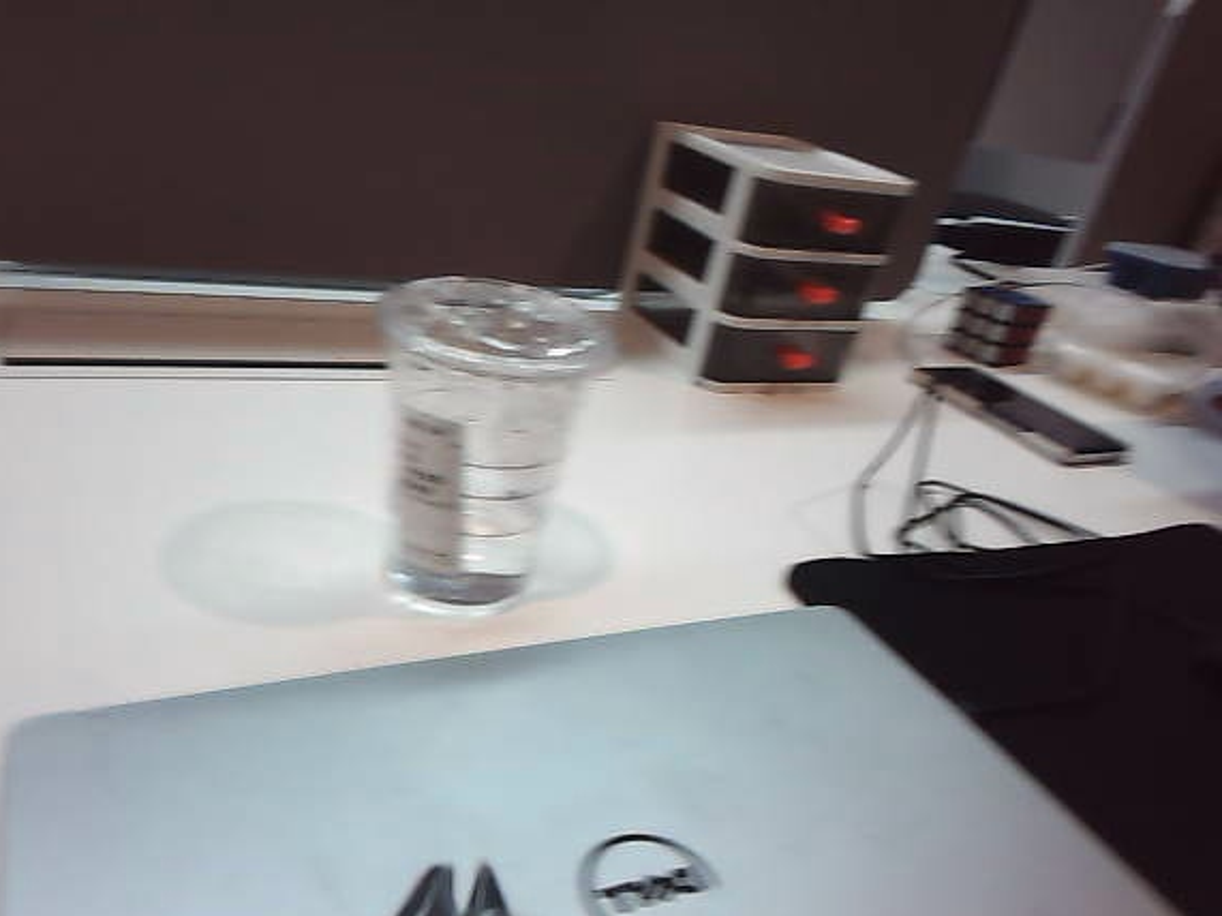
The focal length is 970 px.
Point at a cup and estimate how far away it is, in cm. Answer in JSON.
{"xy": [480, 448], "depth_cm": 36.3}
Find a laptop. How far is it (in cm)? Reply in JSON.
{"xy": [279, 835], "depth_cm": 26.6}
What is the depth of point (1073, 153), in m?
1.270
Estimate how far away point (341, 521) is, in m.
0.457
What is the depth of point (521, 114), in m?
0.708
